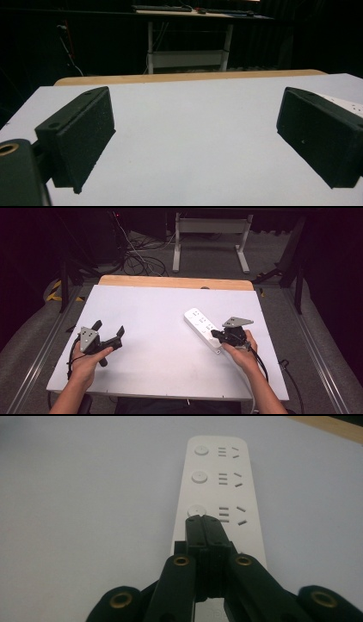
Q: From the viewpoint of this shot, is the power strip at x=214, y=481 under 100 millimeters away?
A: No
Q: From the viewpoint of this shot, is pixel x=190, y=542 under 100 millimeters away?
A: Yes
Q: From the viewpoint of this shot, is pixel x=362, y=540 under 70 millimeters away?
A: No
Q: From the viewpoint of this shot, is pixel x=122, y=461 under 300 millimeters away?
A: Yes
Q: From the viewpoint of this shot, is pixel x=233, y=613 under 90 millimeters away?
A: Yes
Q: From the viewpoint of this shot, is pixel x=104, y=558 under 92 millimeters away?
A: No
